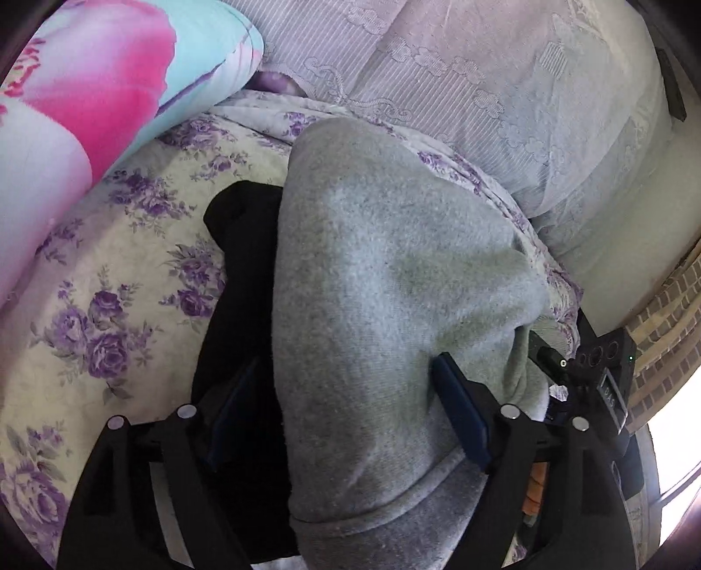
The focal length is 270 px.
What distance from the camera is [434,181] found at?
0.116 metres

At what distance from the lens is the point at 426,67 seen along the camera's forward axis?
0.266 meters

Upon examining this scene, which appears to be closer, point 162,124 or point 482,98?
point 162,124

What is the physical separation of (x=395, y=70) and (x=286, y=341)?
14.76 inches

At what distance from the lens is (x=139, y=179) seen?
139 millimetres

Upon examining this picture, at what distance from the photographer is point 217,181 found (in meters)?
0.181

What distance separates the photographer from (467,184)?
0.348 m

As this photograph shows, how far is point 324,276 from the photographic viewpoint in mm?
84

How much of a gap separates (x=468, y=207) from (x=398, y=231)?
1.92 inches

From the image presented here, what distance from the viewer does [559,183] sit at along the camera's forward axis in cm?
37.6

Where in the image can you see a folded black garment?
(237, 342)

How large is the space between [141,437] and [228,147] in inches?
9.04

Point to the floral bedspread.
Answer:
[110,307]

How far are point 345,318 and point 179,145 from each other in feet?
0.705

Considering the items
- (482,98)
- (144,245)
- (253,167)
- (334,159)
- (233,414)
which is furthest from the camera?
(482,98)

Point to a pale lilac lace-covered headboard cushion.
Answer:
(482, 88)

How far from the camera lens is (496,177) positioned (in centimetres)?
38.3

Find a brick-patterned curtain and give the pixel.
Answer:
[666,333]

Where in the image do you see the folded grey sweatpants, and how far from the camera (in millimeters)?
(386, 307), 92 millimeters

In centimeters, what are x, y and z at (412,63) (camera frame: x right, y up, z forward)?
(9.0, 30.6, 26.3)

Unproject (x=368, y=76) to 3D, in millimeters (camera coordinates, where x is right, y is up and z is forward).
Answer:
(29, 288, 282)
